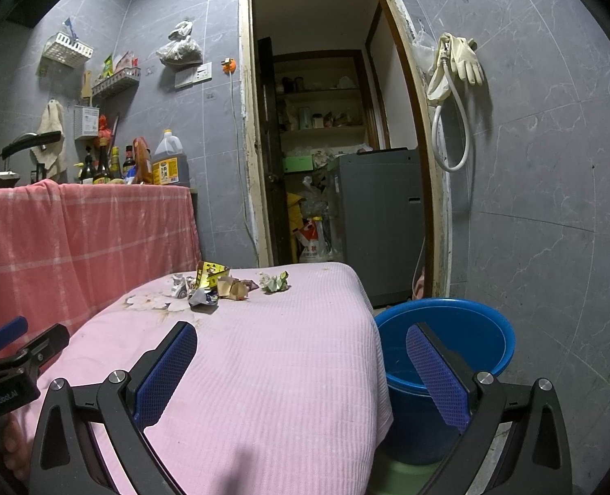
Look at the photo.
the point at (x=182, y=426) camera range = 131mm
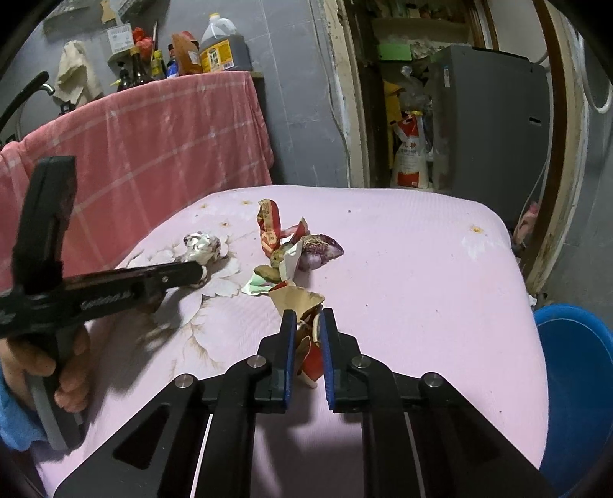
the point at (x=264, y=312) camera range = 150mm
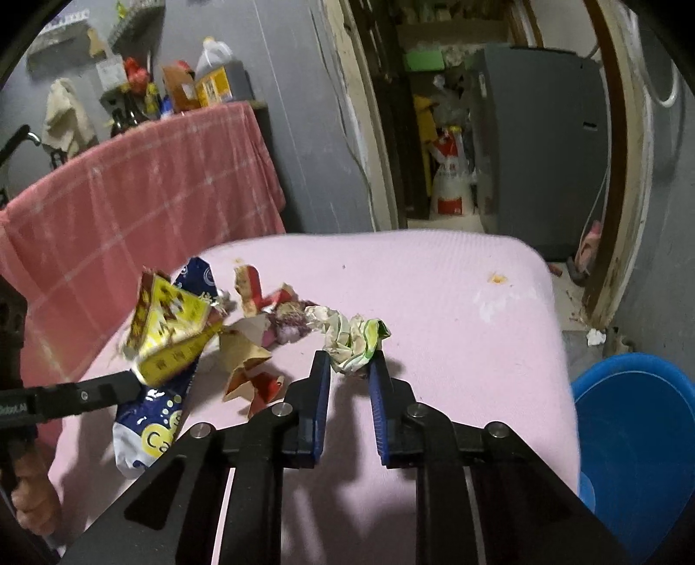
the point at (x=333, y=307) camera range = 200mm
